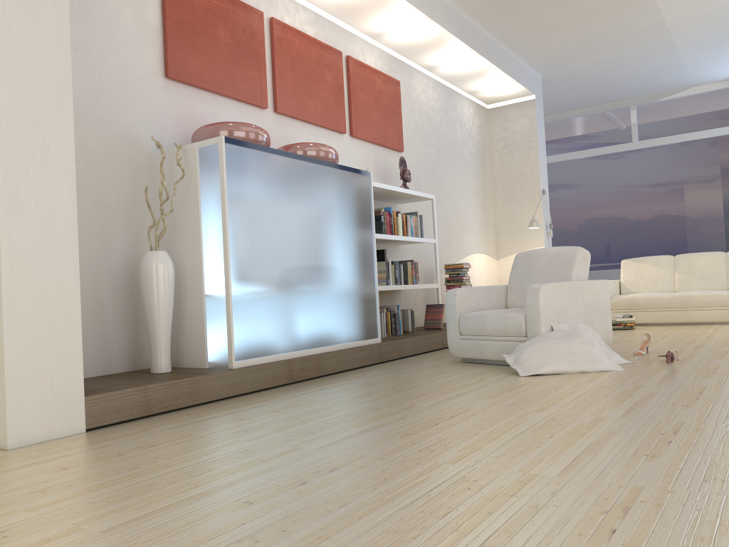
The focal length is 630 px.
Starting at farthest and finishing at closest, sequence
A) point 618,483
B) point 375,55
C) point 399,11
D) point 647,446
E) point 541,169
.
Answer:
point 541,169 → point 375,55 → point 399,11 → point 647,446 → point 618,483

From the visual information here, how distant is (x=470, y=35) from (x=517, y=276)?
3280 millimetres

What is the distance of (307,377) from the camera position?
4274 millimetres

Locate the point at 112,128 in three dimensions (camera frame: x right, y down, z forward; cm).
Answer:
(-157, -90, 394)

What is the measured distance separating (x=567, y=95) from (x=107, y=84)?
318 inches

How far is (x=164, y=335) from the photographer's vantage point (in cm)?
372

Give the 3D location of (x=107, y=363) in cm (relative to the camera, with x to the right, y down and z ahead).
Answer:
(-155, 54, 381)

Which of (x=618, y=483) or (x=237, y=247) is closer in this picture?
(x=618, y=483)

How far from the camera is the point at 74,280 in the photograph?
2.90m

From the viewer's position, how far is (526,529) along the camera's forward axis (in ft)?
4.83

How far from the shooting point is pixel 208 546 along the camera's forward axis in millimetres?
1471

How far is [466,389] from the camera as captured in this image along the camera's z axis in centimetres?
354

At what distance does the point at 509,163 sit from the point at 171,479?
7884 millimetres

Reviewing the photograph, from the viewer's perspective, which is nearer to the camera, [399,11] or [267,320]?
[267,320]

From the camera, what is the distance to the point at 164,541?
4.97 ft

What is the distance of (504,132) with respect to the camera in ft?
30.0

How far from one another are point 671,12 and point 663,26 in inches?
16.1

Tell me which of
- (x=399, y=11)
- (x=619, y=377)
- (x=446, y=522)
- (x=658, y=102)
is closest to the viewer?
(x=446, y=522)

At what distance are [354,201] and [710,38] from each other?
6.00 m

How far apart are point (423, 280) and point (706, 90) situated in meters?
6.22

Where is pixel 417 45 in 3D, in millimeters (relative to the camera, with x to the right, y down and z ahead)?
(579, -2483, 6892)

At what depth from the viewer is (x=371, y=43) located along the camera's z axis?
6.63m

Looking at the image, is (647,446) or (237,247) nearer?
(647,446)
